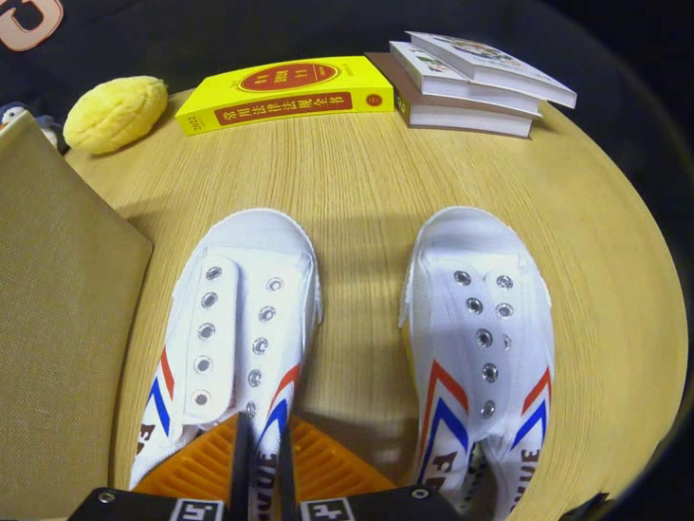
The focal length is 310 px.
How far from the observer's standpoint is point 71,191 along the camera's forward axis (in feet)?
0.431

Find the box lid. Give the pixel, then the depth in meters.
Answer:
(10,339), 0.076 meters

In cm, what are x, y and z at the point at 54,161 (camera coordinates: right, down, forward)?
(-16.4, -7.8, 11.5)

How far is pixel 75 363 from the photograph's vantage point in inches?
4.61

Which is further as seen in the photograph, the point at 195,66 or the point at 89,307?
the point at 195,66

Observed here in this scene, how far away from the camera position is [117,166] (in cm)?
32.6

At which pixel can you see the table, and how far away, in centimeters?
(356, 177), 26.5 centimeters

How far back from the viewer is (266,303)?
13.9cm

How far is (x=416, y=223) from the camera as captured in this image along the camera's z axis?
0.231 metres

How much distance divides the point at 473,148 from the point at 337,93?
16.1 cm

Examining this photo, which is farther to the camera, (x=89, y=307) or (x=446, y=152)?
(x=446, y=152)

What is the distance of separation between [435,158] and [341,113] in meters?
0.135

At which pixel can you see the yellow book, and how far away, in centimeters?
(285, 92), 30.4 centimeters

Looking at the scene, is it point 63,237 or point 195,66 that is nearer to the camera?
point 63,237

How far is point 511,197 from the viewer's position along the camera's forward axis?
0.811 ft

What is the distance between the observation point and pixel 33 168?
0.098m

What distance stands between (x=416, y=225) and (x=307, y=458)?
19.0 centimetres

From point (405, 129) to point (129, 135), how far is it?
1.177 feet

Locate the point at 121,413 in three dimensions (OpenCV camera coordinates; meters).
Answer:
(-0.141, 0.114, 0.139)

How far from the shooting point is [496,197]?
24.7cm
